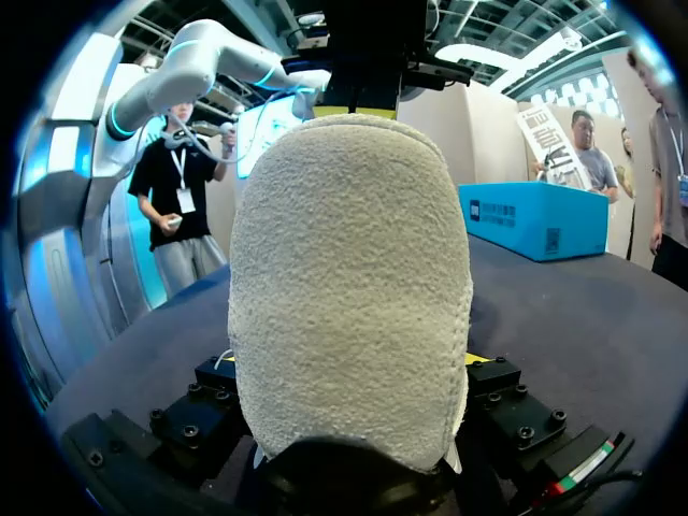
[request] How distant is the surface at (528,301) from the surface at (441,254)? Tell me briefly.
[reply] ~22.5 centimetres
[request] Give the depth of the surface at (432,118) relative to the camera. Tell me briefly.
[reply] Roughly 145.2 centimetres from the viewpoint.
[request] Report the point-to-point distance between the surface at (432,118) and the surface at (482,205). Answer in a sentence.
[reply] The distance is about 141.8 centimetres.
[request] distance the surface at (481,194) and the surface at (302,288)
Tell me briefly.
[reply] Close to 57.3 centimetres.
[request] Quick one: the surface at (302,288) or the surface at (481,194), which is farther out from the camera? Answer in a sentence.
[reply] The surface at (481,194) is farther.
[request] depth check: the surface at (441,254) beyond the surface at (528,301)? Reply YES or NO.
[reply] NO
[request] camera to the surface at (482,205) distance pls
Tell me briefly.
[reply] Looks like 49.3 centimetres.
